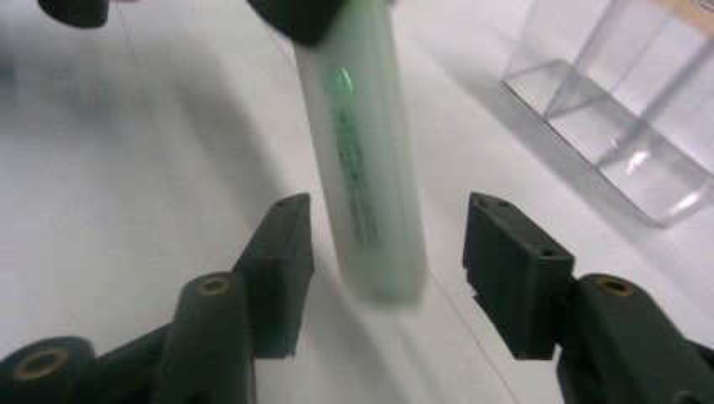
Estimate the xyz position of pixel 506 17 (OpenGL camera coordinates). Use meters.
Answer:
(0.117, 0.144, -0.285)

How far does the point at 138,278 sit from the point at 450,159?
0.164 metres

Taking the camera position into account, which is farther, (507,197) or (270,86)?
(270,86)

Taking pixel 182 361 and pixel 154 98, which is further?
pixel 154 98

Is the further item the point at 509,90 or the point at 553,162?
the point at 509,90

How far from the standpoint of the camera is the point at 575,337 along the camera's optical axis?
0.068 m

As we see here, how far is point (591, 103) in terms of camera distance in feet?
0.757

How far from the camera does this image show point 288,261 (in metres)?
0.073

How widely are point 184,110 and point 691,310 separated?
275mm

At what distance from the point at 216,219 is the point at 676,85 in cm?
21.6

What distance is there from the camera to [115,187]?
0.186 metres

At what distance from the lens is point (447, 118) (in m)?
0.220

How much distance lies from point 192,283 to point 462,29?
0.276 metres

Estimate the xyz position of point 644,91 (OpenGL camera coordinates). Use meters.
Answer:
(0.182, 0.070, -0.230)

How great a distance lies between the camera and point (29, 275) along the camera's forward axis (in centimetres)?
15.9

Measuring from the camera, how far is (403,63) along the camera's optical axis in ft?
0.818

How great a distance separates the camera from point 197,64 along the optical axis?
0.243 meters
